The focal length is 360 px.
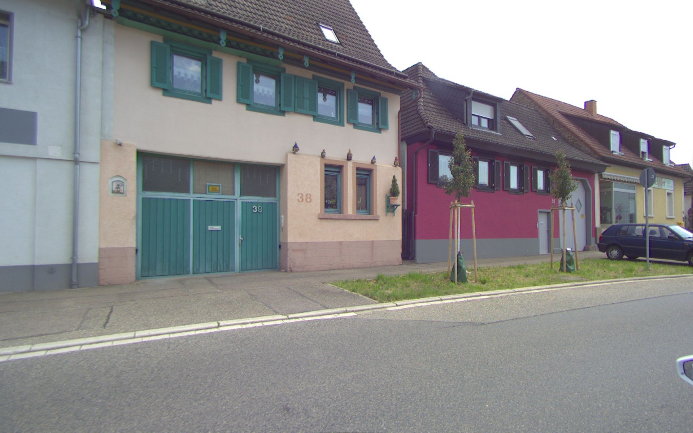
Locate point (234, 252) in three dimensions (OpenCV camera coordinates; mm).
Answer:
(-3121, 862, 9657)

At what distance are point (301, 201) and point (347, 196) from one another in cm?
154

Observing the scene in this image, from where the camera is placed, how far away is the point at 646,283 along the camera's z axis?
8250 mm

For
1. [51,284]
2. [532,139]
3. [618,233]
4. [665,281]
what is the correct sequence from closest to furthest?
[51,284] → [665,281] → [618,233] → [532,139]

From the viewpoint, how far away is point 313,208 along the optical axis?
10402 millimetres

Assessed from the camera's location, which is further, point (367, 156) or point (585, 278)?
point (367, 156)

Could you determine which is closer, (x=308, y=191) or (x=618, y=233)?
(x=308, y=191)

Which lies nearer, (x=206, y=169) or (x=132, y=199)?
(x=132, y=199)

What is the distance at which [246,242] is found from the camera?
983cm

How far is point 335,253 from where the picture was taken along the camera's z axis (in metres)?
10.8

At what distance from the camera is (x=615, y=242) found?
1428cm

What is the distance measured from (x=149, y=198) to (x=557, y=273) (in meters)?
10.5

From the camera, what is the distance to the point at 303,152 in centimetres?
1037

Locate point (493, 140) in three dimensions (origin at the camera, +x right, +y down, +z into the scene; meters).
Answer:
(5.53, -2.91, 13.60)

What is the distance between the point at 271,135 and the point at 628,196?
75.6ft

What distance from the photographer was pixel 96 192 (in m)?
7.65

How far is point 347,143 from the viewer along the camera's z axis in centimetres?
1132

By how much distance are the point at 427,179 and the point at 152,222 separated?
879cm

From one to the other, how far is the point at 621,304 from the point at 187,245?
9352 mm

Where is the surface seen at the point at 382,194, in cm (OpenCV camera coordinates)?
(109, -78, 1179)

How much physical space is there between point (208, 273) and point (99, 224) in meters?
2.54

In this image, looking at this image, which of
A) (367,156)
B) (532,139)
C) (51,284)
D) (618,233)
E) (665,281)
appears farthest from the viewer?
(532,139)

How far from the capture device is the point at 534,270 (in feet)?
33.5
